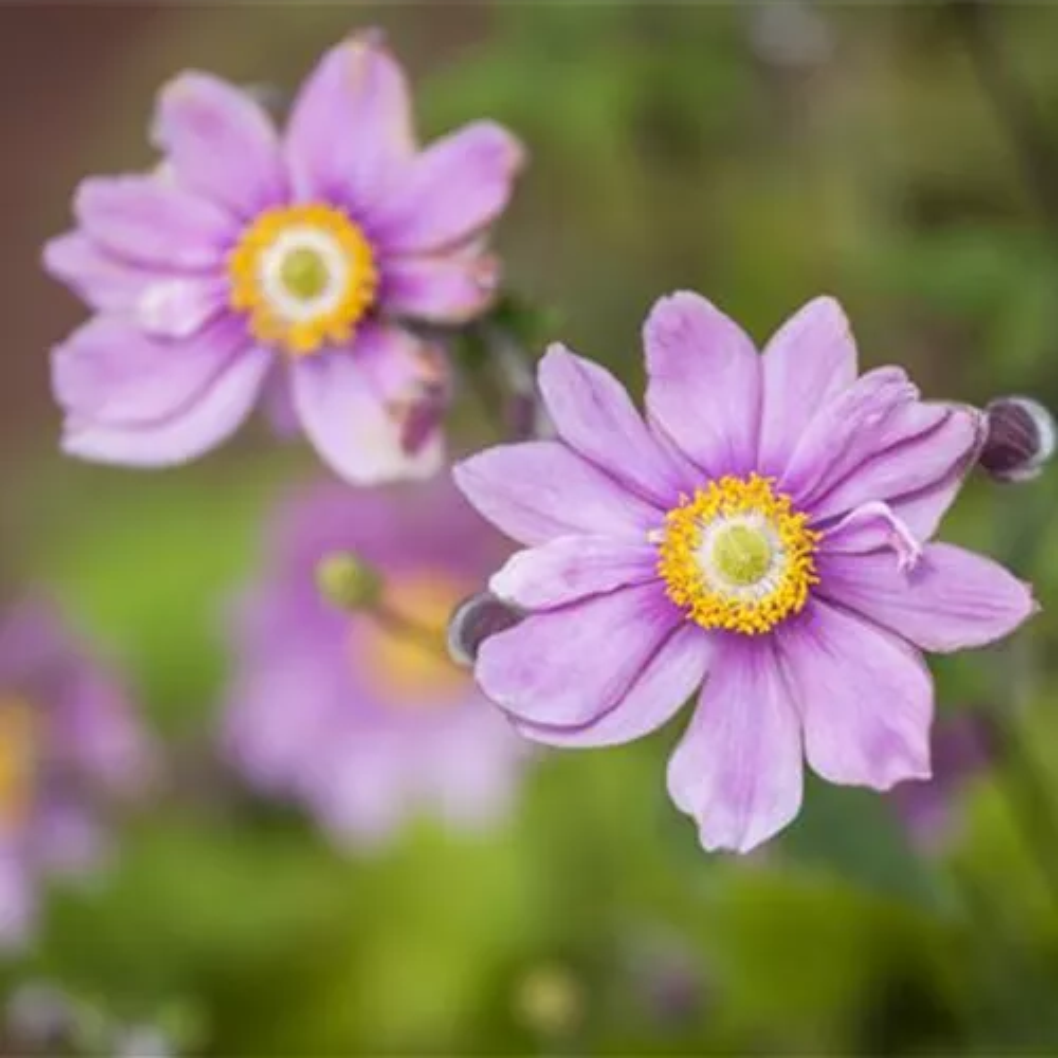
the flower petal seen at (739, 750) observed depth: 0.409 m
depth of the yellow stamen ring seen at (737, 555): 0.407 m
the small green bud seen at (348, 580) distance from viewpoint: 0.468 m
farthest of the spot at (830, 805) and the spot at (546, 623): the spot at (830, 805)
dist the yellow stamen ring seen at (737, 555) to the small green bud seen at (348, 580): 0.077 m
the round unopened bud seen at (477, 625) observed depth: 0.421 m
